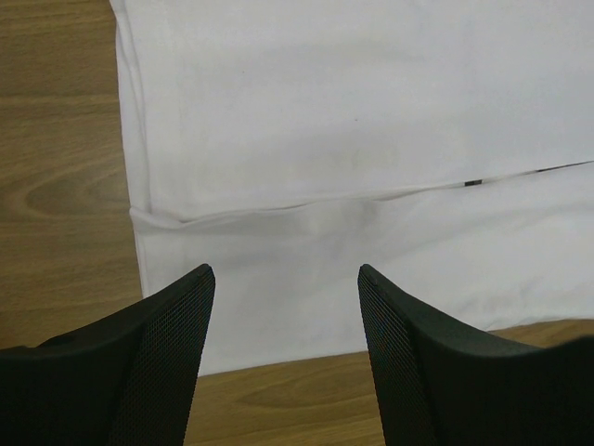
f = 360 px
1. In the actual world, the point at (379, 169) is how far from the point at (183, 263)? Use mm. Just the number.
131
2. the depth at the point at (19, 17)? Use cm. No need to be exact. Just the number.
19
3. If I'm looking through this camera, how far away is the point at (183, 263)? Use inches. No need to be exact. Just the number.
9
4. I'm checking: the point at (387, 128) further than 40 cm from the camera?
No.
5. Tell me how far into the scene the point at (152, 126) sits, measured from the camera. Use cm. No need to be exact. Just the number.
20
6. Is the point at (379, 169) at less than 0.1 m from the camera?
No.
